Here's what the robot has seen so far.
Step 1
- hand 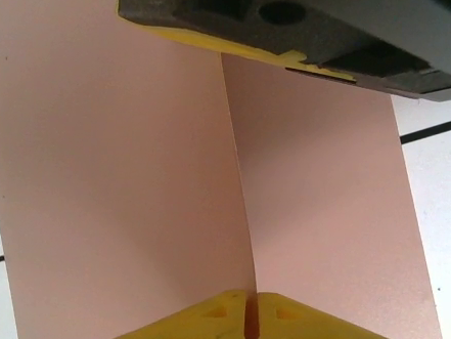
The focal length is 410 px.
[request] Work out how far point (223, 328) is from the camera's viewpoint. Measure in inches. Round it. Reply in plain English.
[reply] Point (223, 328) sits 3 inches from the camera.
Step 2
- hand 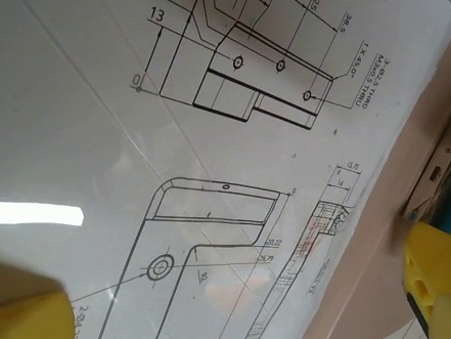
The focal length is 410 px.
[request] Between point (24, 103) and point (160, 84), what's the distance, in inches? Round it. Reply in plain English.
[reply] Taking depth into account, point (24, 103) and point (160, 84) are 1 inch apart.
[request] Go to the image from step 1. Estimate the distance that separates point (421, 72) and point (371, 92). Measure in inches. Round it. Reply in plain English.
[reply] In the real scene, point (421, 72) and point (371, 92) are separated by 5 inches, point to point.
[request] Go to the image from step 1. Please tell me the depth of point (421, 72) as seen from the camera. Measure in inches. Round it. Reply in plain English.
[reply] Point (421, 72) sits 2 inches from the camera.
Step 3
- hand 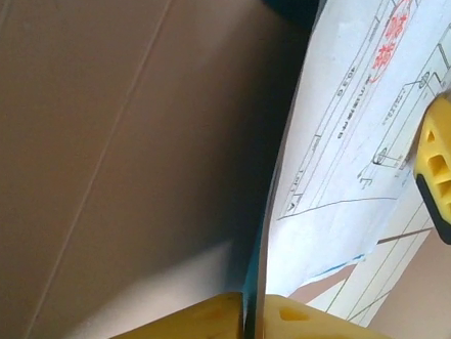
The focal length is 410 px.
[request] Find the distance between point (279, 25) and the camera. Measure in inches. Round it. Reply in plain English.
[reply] Measured from the camera, point (279, 25) is 3 inches away.
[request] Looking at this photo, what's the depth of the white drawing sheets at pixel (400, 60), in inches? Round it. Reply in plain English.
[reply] The photo places the white drawing sheets at pixel (400, 60) at a depth of 5 inches.
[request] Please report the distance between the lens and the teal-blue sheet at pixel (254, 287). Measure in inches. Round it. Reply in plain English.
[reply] Looking through the camera, the teal-blue sheet at pixel (254, 287) is about 3 inches away.
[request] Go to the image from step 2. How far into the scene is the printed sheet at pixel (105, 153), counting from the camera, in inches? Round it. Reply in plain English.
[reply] The distance between the lens and the printed sheet at pixel (105, 153) is 3 inches.
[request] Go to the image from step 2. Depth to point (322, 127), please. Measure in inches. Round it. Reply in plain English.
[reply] The estimated depth of point (322, 127) from the camera is 5 inches.
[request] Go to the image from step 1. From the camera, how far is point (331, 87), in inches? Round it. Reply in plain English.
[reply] In camera coordinates, point (331, 87) has a depth of 8 inches.
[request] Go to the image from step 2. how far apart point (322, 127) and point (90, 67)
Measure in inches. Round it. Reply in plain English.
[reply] The straight-line distance between point (322, 127) and point (90, 67) is 3 inches.
